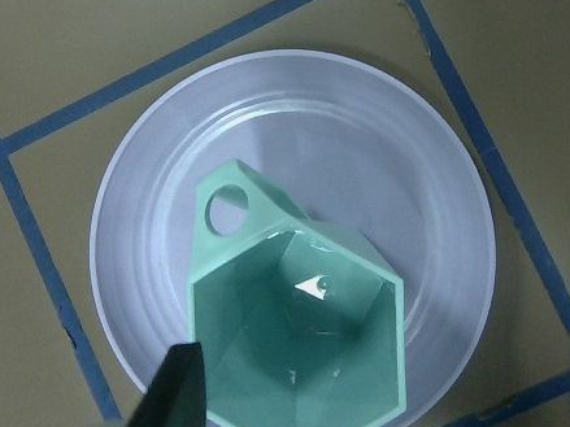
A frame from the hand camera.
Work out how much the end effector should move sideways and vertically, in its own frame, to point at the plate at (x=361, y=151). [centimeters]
Move the gripper 0.1 centimeters left and 3.3 centimeters up.
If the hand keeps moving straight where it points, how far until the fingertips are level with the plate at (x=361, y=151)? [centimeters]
15.4 centimeters from the fingertips.
